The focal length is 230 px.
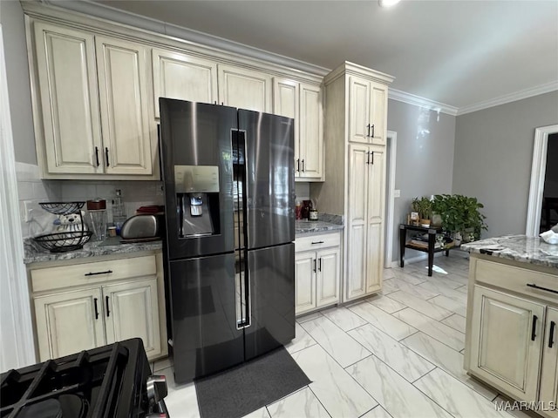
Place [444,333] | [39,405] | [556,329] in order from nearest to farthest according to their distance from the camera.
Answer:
1. [39,405]
2. [556,329]
3. [444,333]

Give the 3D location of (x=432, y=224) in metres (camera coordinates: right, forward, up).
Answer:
(2.35, 3.45, -0.23)

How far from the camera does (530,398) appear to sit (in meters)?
1.24

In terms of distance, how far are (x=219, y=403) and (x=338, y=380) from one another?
80cm

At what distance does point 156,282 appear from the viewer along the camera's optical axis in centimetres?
164

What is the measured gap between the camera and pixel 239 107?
208 centimetres

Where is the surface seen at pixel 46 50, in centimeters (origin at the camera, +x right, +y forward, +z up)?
(-153, 149, 104)

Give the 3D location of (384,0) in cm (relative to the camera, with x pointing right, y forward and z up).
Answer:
(77, 164, 152)

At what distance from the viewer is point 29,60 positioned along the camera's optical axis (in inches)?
57.4

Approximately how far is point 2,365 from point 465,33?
3.92 metres

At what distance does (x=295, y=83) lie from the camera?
7.61ft

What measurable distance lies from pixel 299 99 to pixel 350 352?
2.39 meters

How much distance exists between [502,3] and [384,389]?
9.68ft

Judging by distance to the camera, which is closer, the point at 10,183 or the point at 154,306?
the point at 10,183

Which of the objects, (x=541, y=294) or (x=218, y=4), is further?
(x=218, y=4)

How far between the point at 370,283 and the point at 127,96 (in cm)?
293

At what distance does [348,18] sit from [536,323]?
7.93 feet

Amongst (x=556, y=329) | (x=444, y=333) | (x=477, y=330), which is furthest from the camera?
(x=444, y=333)

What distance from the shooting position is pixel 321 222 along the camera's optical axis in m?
2.53

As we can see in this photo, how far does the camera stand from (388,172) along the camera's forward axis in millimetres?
3406

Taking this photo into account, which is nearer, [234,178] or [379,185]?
[234,178]

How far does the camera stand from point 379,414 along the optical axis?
4.32 feet

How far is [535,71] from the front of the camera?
2768 millimetres
